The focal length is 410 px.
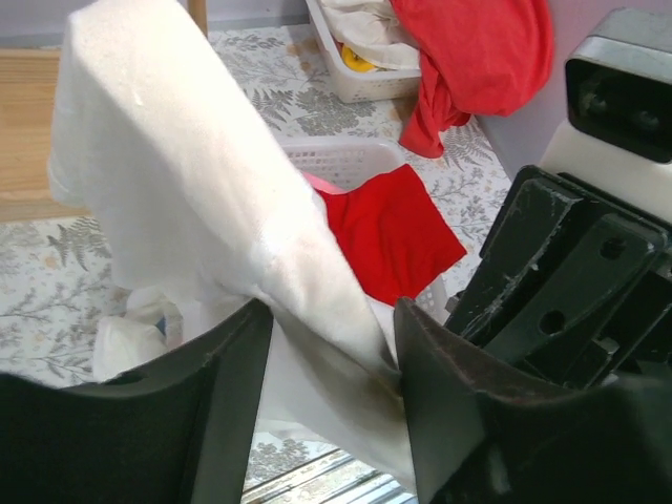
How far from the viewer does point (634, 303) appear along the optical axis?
0.534 ft

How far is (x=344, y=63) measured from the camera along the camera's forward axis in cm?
66.5

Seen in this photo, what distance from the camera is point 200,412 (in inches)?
3.10

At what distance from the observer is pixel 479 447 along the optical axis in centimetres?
6.7

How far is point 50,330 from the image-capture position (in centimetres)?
48.7

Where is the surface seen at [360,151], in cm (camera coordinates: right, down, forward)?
(3.1, -14.9, 57.2)

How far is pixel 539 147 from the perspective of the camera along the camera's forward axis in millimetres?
720

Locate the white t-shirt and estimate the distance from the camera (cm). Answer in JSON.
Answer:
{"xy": [180, 158], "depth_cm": 10.4}

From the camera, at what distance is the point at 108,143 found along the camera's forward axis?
0.385ft

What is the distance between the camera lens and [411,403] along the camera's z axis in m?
0.125

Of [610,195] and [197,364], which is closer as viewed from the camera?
[197,364]

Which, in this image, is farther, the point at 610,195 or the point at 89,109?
the point at 610,195

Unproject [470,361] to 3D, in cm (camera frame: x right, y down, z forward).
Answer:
(2.9, 2.3, 8.9)

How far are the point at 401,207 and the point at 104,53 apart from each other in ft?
1.433

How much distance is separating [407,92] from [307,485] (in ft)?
2.073

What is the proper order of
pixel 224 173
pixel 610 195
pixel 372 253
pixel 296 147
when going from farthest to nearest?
pixel 296 147 → pixel 372 253 → pixel 610 195 → pixel 224 173

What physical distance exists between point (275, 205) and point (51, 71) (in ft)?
2.178

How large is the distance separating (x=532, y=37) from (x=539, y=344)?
0.686m
